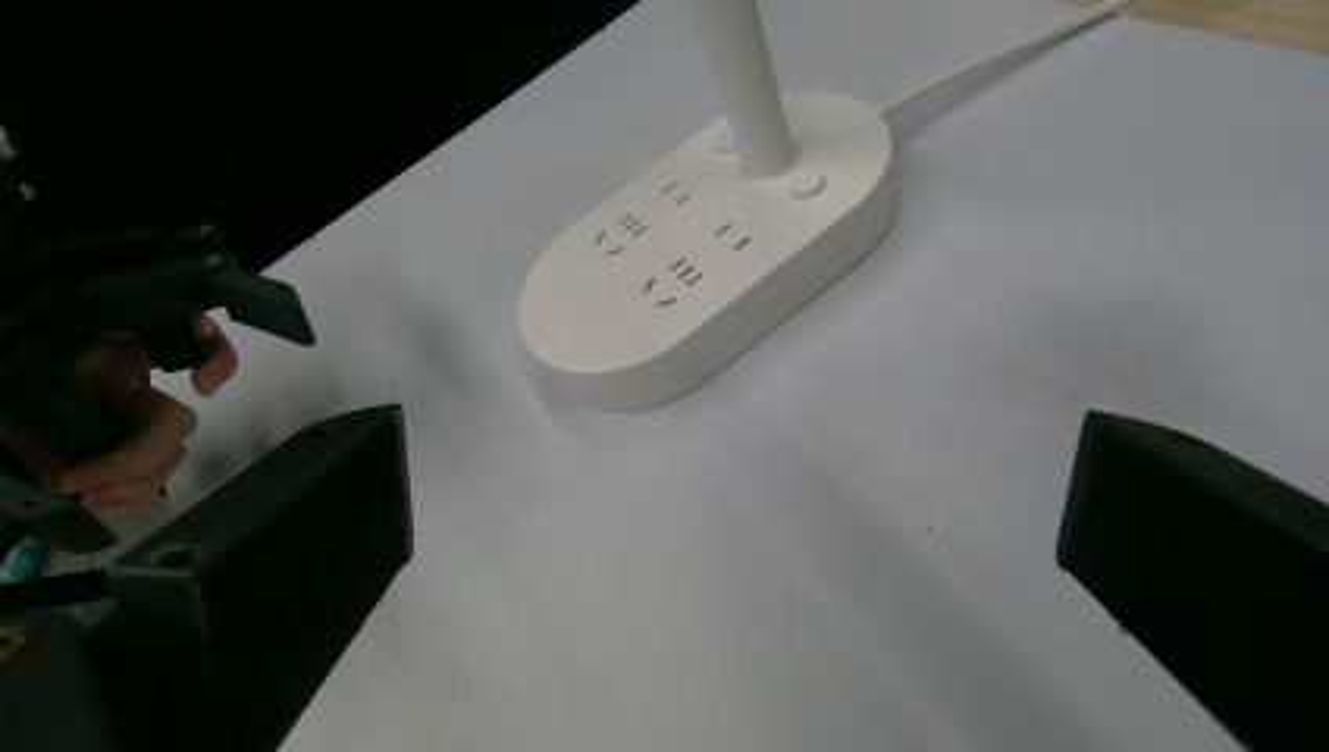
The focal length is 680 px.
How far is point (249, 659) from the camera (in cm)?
6.3
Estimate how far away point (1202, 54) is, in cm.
28.0
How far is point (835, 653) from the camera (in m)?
0.201
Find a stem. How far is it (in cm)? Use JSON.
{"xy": [741, 79], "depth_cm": 25.1}
